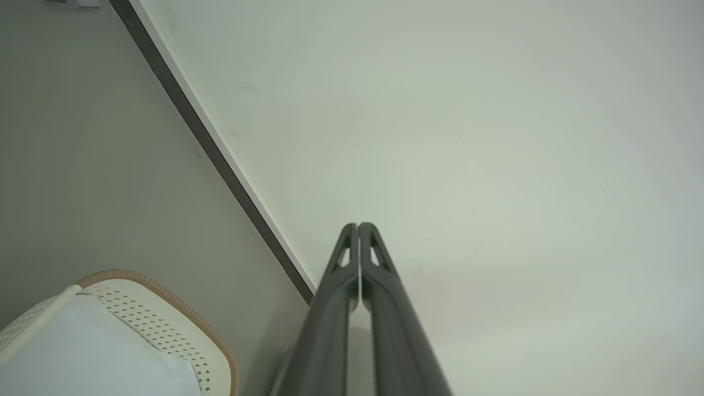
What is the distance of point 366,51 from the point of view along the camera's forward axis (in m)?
0.536

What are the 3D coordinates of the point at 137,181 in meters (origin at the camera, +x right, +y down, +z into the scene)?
(-0.420, -0.057, 0.506)

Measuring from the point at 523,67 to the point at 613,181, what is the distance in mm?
364

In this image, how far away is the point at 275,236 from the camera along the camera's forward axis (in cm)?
80.7

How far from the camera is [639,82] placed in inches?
19.62

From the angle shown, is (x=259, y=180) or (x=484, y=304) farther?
(x=484, y=304)

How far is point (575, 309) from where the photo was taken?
0.835 meters

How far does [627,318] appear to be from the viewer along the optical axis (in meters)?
0.830

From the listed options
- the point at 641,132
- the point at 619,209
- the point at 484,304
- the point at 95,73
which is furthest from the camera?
the point at 484,304

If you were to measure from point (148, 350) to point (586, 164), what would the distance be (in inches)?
37.01

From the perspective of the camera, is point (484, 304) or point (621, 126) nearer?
point (621, 126)

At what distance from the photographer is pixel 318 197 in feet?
2.392

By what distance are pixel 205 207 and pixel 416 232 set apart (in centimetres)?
55.5

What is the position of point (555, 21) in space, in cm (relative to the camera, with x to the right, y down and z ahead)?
(37.1, -34.9, 47.2)

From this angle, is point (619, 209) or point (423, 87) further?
point (619, 209)

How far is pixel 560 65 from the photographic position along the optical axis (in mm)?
507

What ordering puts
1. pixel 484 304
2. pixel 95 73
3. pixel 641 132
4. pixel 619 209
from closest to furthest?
pixel 95 73
pixel 641 132
pixel 619 209
pixel 484 304

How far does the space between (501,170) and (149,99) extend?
821 millimetres

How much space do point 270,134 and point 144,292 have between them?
43.1 centimetres

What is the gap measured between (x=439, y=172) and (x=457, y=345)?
71.6 centimetres

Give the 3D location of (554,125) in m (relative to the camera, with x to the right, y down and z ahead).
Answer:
(0.433, -0.185, 0.566)

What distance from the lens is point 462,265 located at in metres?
0.799

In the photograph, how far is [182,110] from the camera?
0.634 meters
